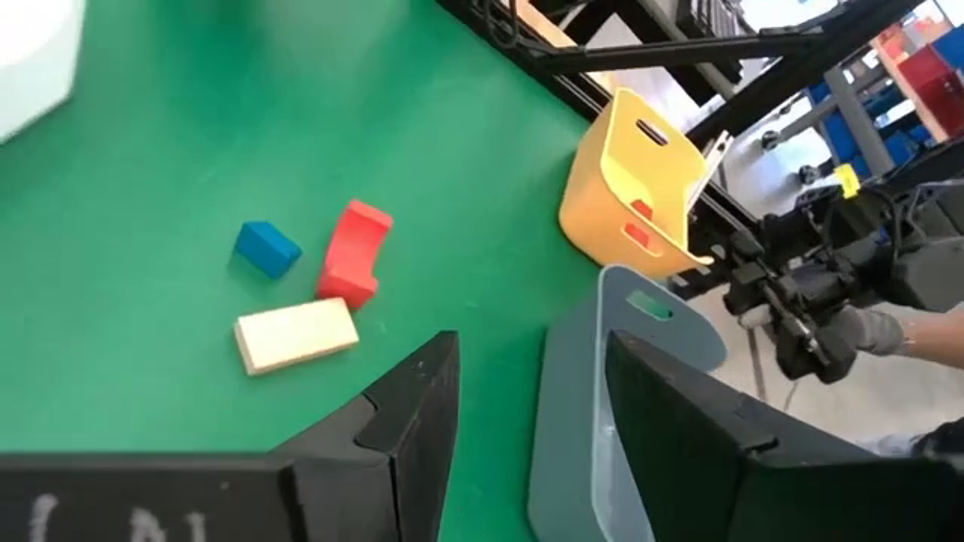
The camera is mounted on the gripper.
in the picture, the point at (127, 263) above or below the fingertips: above
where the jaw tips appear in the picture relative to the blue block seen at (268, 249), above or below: below
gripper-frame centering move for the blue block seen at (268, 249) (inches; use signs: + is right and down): -5.2, 0.9
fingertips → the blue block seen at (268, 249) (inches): 8.4
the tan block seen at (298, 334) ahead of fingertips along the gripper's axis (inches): 5.7
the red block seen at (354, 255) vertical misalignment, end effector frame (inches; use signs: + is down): 1.5
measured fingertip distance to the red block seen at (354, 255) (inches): 8.7
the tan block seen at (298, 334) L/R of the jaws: left
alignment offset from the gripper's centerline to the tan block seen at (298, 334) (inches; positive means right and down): -4.5, 2.6
